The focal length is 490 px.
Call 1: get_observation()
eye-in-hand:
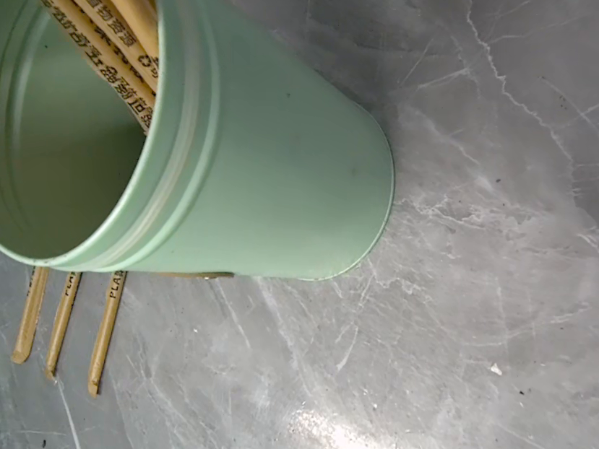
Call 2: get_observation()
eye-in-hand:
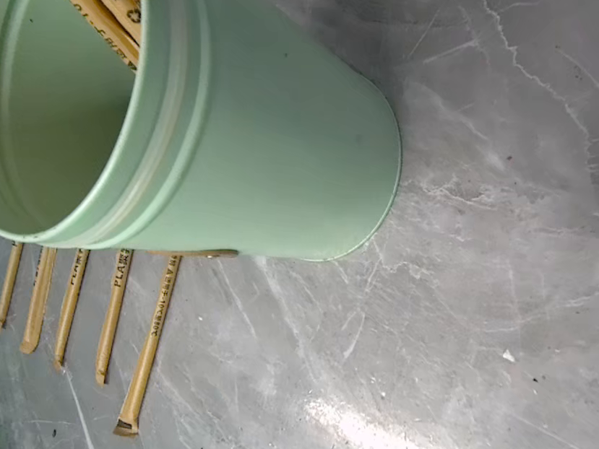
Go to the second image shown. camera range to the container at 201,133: 6.0 inches
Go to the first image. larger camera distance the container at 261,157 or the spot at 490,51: the spot at 490,51
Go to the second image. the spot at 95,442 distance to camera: 15.0 inches
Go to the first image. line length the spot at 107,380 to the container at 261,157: 10.6 inches
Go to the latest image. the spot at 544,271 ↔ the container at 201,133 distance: 6.4 inches
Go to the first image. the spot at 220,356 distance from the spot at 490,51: 9.3 inches
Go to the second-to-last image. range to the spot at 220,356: 12.8 inches
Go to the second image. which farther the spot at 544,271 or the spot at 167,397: the spot at 167,397
